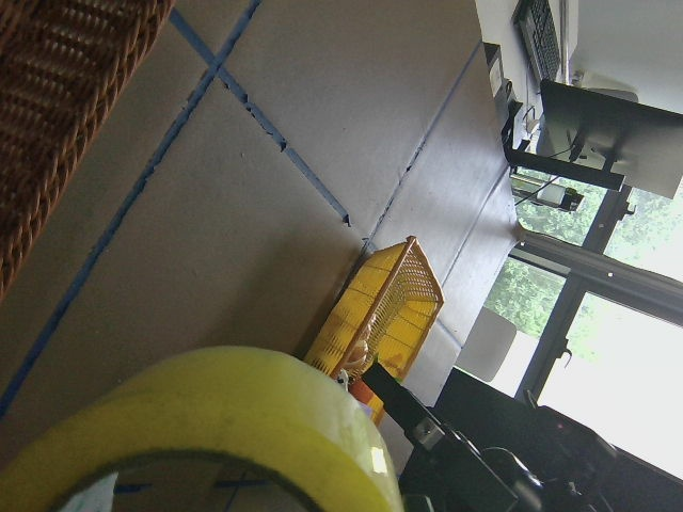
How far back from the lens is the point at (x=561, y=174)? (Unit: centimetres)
126.4
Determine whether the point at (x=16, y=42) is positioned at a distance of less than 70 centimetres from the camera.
Yes.
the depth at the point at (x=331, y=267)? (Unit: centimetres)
71.3
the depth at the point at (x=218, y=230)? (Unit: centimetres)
50.8
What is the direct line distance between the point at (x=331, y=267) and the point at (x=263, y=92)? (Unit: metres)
0.292
